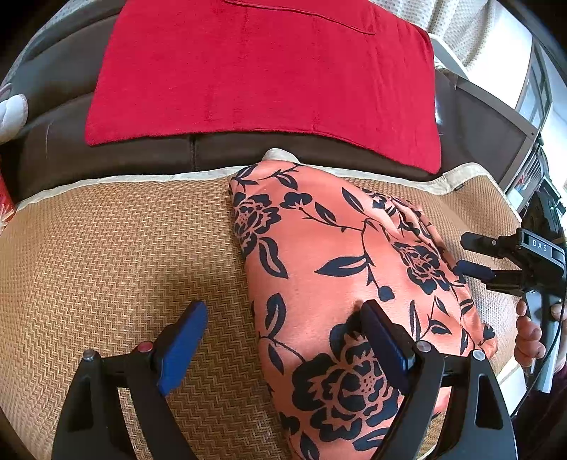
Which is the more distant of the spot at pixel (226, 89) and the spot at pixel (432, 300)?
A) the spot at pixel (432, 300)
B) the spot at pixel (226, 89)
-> B
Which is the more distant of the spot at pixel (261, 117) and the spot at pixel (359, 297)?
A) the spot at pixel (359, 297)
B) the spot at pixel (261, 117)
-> B
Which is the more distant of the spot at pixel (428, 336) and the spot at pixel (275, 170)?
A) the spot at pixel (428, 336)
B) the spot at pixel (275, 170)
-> B
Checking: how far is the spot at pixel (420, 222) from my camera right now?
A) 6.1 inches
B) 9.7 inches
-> B
